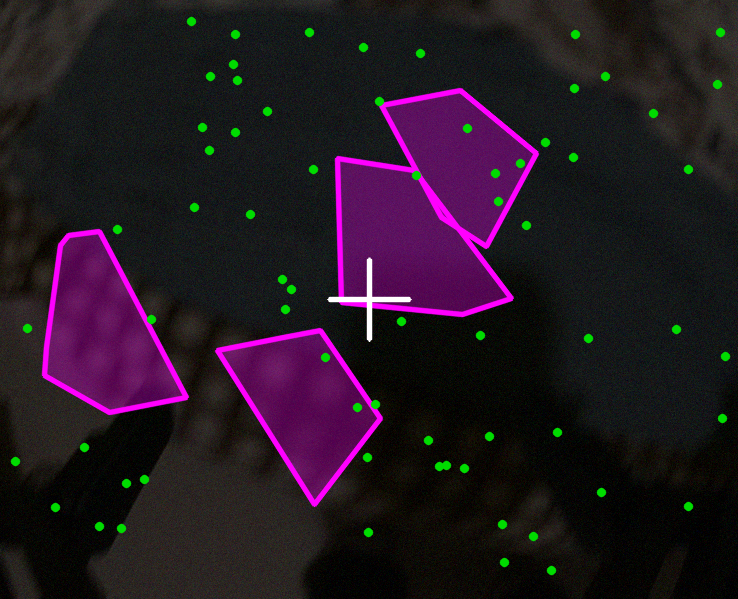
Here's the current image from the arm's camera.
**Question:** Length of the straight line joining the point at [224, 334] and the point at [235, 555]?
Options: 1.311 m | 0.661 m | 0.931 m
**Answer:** 0.661 m

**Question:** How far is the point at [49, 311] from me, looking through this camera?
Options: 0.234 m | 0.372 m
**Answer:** 0.234 m

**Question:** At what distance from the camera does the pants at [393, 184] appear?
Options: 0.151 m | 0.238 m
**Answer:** 0.238 m

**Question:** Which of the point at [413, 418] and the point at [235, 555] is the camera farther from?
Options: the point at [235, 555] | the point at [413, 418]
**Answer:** the point at [235, 555]

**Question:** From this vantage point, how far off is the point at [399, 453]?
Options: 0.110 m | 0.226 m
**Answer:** 0.226 m

